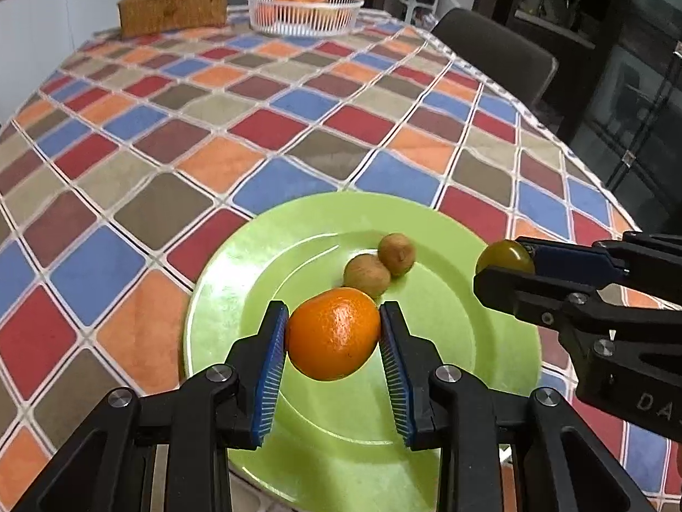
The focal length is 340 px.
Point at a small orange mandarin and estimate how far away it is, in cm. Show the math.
Position in the image: (331, 336)
Edges: (315, 296), (353, 372)
Span in pixels = sqrt((353 - 315)^2 + (372 - 296)^2) = 85 px
True span: about 2.7 cm
Depth = focal length * true span / span in pixels = 340 * 2.7 / 85 = 10.8 cm
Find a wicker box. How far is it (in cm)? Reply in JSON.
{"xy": [188, 5], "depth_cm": 58.0}
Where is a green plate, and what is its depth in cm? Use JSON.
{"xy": [335, 457], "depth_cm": 14.0}
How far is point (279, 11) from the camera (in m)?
0.579
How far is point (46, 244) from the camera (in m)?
0.209
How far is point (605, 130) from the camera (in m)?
0.989
